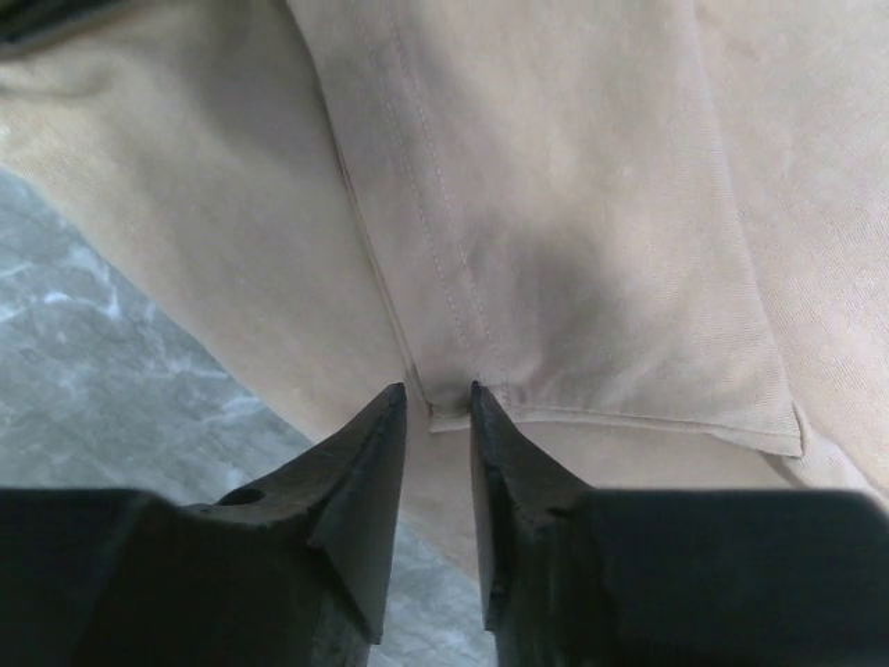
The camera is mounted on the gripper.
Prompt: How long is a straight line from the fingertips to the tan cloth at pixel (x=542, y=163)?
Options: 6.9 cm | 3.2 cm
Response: 6.9 cm

